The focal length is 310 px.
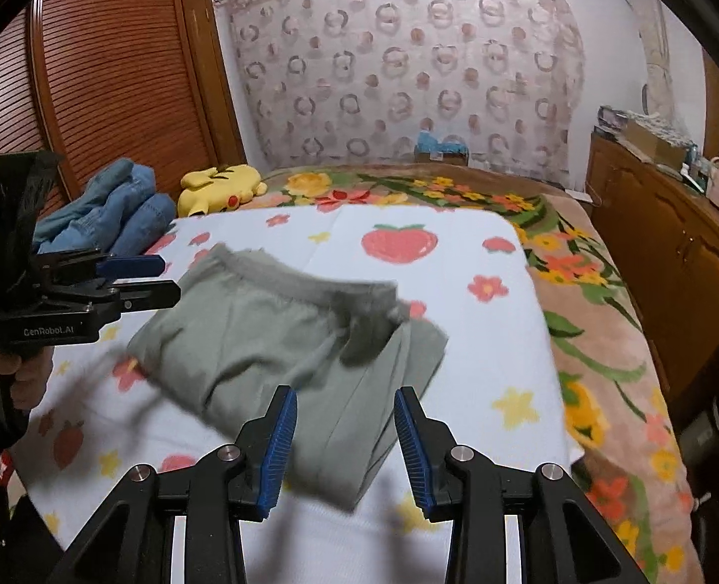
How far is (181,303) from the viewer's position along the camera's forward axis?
0.707ft

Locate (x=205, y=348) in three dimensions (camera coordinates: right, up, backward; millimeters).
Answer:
(-101, -36, -185)

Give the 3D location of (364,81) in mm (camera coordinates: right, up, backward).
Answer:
(47, 1340, -1652)

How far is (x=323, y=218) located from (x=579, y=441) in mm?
492

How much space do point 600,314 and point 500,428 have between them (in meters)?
0.611

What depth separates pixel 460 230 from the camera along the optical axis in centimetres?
33.3

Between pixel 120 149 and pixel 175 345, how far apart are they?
40.27 inches

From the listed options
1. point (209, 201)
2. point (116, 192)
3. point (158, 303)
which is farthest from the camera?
point (209, 201)

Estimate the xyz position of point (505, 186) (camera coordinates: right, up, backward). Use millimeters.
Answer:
(603, 447, -1144)

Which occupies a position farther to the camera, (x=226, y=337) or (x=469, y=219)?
(x=469, y=219)

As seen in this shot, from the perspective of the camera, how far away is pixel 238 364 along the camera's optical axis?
0.179 meters

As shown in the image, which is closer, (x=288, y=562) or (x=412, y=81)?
(x=288, y=562)

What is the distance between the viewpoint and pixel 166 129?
0.917 meters

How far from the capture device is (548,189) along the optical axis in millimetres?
1140

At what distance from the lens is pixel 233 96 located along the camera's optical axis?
1841mm

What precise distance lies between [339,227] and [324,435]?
26.1 cm

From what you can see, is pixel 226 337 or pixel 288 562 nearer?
pixel 288 562

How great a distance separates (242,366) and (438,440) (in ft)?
0.449

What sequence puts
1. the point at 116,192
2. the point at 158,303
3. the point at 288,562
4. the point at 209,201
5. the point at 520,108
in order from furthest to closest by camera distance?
the point at 520,108, the point at 209,201, the point at 116,192, the point at 158,303, the point at 288,562

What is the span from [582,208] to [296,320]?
130.6 centimetres

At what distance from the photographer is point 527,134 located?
154.3cm

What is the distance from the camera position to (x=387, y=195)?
3.680 ft

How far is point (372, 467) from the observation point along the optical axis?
148 millimetres
